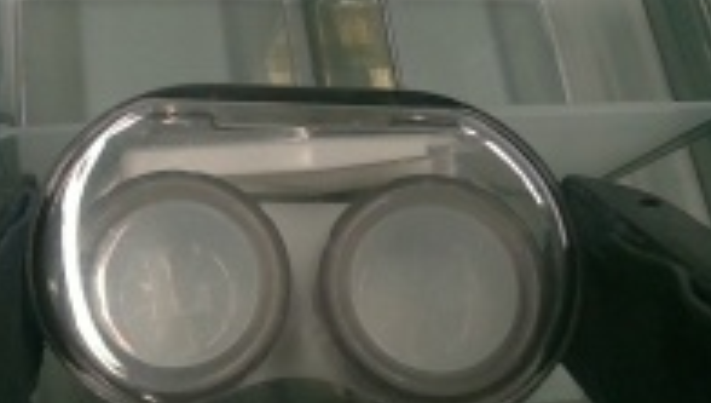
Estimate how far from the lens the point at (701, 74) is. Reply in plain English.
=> About 15.7cm.
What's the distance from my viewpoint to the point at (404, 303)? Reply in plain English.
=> I'd estimate 7.9cm.
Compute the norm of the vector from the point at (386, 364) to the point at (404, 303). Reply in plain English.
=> Roughly 0.6cm in a straight line.
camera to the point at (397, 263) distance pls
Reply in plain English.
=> 8.0cm or so.
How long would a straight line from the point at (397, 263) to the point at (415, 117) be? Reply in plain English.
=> Roughly 1.7cm in a straight line.
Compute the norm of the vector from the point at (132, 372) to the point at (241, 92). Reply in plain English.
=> Around 3.3cm, point to point.
